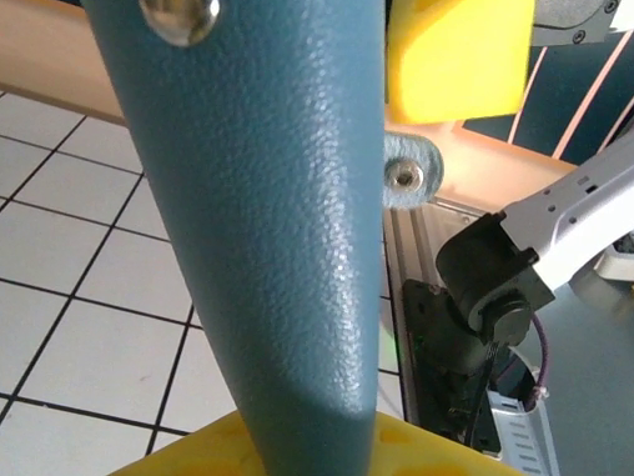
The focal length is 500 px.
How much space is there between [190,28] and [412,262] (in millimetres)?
576

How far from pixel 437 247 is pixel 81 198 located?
42.5 cm

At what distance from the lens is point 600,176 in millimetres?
366

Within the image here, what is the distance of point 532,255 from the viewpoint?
0.372 metres

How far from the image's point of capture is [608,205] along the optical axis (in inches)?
13.88

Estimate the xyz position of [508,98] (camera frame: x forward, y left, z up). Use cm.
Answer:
(10.0, -3.8, 2.8)

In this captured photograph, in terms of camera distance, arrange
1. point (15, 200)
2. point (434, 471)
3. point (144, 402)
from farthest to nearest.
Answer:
point (15, 200) → point (144, 402) → point (434, 471)

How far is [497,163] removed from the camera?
0.711 metres

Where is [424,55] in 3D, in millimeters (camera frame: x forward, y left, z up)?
(86, -18, 31)

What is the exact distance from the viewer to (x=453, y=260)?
416mm

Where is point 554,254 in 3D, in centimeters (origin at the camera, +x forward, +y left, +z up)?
(36.8, -17.5, -1.2)

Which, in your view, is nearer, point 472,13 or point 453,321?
point 472,13

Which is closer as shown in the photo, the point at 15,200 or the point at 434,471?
the point at 434,471

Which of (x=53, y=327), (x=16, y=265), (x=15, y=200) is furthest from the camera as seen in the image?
(x=15, y=200)

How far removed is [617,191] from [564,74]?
1.152 ft

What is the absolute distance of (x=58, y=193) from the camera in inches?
19.63

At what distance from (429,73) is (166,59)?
0.059 m

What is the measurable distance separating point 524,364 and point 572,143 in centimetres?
34.4

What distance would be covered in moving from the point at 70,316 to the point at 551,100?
2.037ft

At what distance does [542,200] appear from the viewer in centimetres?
39.0

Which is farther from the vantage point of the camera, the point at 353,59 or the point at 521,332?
the point at 521,332

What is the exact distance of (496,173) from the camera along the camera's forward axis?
0.721 metres

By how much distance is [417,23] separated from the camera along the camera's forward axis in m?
0.084
